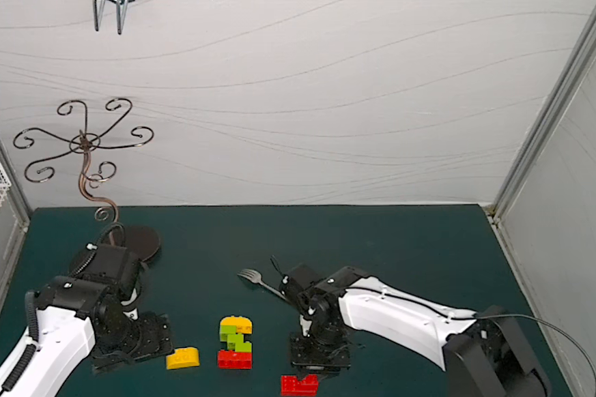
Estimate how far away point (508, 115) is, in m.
1.073
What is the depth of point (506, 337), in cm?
53.8
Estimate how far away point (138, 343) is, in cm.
72.2
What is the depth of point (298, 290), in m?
0.789
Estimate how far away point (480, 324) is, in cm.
55.6
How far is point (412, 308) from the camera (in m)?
0.610
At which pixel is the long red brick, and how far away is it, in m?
(293, 386), 0.922 m
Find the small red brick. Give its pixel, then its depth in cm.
(229, 359), 95.9 cm
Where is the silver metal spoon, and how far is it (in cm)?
(253, 276), 110.2 cm
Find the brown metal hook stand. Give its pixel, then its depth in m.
(143, 243), 1.139 m
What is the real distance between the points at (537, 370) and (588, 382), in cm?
57.1
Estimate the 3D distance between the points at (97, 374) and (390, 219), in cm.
81.1
